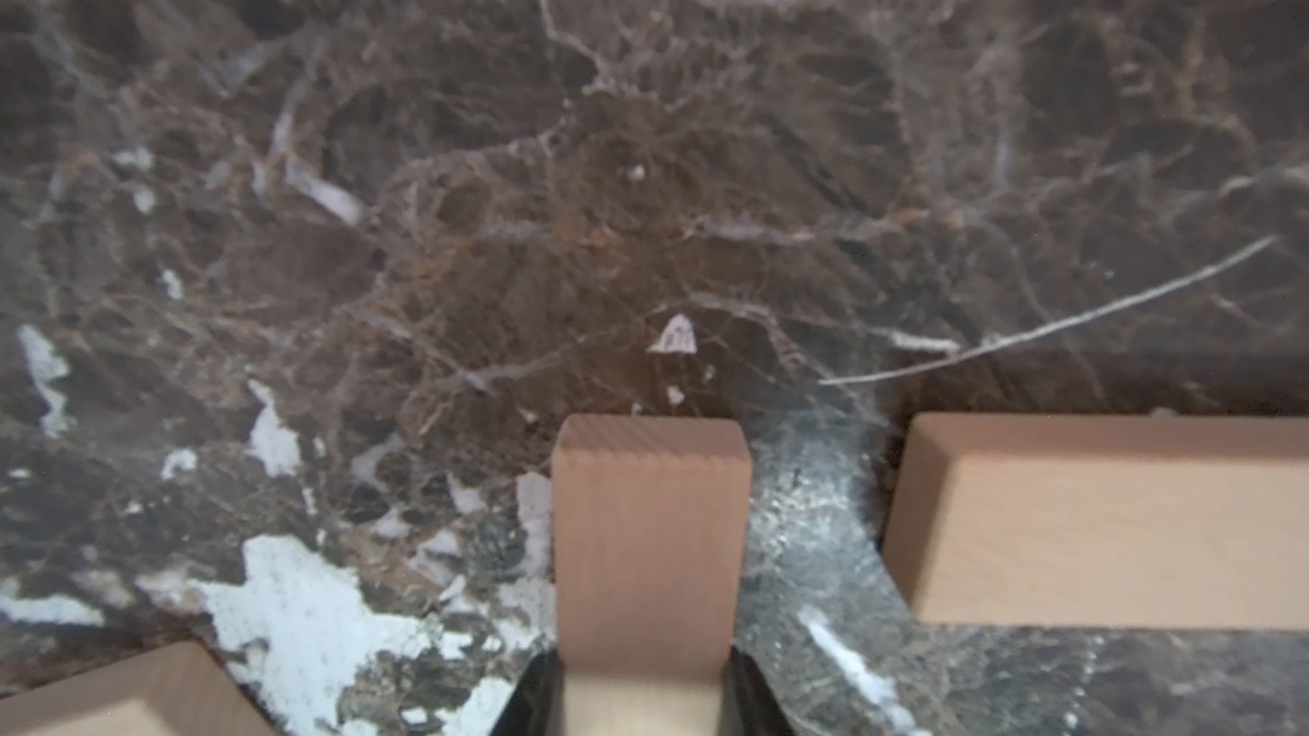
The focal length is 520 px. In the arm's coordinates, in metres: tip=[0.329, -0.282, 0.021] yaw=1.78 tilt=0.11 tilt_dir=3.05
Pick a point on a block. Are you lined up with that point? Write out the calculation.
Block: at (1058, 520)
Spot straight below the gripper: (646, 683)
Offset right in the image ≈ 0.062 m
Offset up in the image ≈ 0.036 m
Image right, in the arm's axes = (cos(yaw), sin(yaw)) = (cos(1.78), sin(1.78)) = (-0.208, 0.978)
Image up, in the arm's axes = (-sin(yaw), cos(yaw)) = (-0.978, -0.208)
Move = offset right × image right + offset up × image up = 0.062 × (-0.208, 0.978) + 0.036 × (-0.978, -0.208) = (-0.048, 0.053) m
New position = tip + move = (0.329, -0.282) + (-0.048, 0.053) = (0.281, -0.229) m
Distance to move = √((-0.048)² + 0.053²) = 0.072 m
Lined up (within 0.02 m)? 0.072 ≥ 0.02, so no
